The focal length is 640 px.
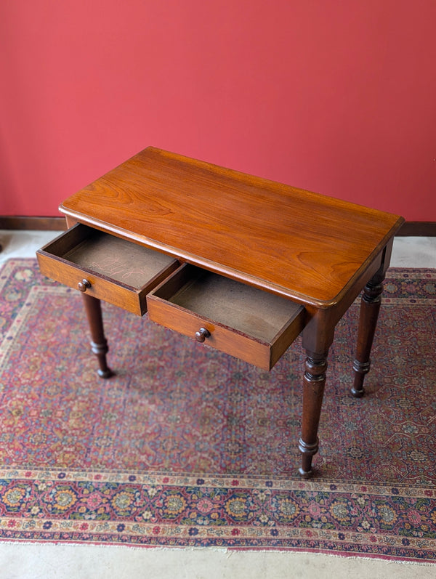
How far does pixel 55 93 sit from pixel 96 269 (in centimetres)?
128

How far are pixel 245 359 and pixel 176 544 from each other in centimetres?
67

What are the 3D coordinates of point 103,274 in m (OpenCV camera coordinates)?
(-0.33, -0.04, 1.86)

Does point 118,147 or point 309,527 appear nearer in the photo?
point 309,527

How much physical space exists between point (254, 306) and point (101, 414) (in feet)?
2.79

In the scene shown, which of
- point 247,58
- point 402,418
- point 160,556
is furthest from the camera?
point 247,58

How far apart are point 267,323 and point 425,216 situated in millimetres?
1588

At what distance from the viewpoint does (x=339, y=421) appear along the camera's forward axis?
2217 mm

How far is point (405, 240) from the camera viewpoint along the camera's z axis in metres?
3.00

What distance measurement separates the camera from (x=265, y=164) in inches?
114

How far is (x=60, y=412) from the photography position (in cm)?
230

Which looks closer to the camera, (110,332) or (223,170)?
(223,170)

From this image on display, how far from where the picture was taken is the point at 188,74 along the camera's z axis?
2688 mm

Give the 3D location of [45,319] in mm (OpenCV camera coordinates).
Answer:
(-729, 126, 2689)

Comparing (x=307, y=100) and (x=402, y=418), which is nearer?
(x=402, y=418)

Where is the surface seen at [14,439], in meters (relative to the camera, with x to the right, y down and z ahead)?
(-0.71, 0.52, 2.21)

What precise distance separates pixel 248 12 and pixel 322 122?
1.80 feet

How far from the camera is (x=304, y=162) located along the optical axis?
286 centimetres

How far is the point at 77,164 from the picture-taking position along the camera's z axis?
9.87 ft

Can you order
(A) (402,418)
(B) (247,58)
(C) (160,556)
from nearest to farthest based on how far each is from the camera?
(C) (160,556)
(A) (402,418)
(B) (247,58)

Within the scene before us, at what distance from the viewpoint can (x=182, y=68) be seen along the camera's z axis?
2680 mm

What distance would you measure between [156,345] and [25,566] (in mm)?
954

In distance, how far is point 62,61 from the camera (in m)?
2.73
